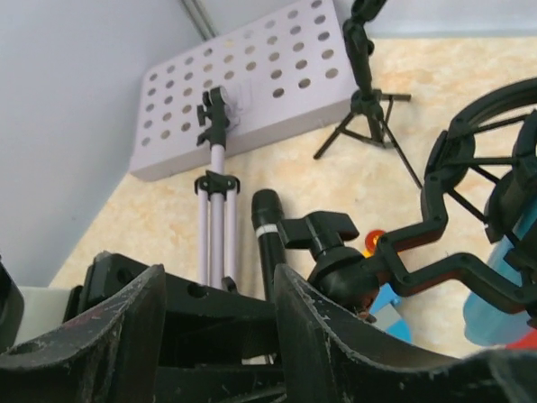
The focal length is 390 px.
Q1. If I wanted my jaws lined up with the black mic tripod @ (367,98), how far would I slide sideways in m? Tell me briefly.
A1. Around 0.168 m right.

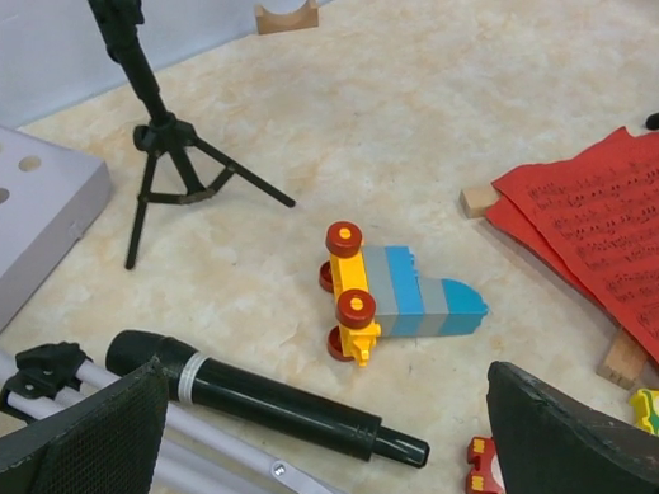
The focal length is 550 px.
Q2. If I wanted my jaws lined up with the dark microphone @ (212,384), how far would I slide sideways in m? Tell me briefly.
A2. Around 0.079 m left.

